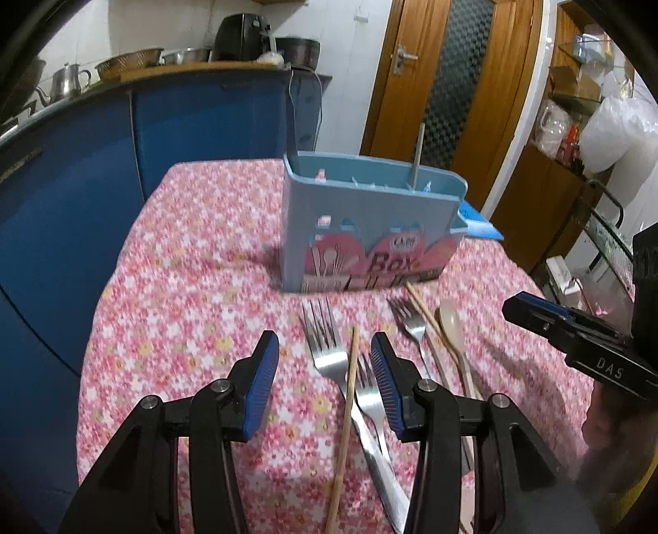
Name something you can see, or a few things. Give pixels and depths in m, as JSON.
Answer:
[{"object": "large fork", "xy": [325, 345], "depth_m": 0.193}, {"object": "pale wooden spoon", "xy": [452, 329], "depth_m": 0.217}, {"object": "single wooden chopstick", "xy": [348, 407], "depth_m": 0.158}, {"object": "flower-patterned counter", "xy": [185, 263], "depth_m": 0.232}, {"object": "blue utensil box", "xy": [366, 238], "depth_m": 0.201}]

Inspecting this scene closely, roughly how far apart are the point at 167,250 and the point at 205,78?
0.523m

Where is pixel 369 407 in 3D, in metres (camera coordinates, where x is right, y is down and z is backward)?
(0.029, 0.094, -0.159)

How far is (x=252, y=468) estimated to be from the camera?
0.386 ft

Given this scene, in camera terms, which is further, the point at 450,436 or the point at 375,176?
the point at 375,176

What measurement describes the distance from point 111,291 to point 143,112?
40.6cm

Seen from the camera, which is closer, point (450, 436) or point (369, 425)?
point (450, 436)

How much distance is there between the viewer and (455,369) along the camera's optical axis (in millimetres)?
193

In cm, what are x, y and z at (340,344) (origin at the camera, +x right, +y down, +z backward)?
(1.0, 5.6, -19.6)

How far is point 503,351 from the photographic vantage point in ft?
0.689

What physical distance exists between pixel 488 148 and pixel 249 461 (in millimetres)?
1667

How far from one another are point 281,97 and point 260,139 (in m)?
0.215

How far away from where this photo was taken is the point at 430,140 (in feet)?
3.980

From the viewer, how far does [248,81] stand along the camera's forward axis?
59.6cm

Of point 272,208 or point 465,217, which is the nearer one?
point 272,208

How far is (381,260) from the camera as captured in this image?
0.222 meters

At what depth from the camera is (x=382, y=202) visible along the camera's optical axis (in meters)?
0.177

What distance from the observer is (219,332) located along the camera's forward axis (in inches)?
7.31
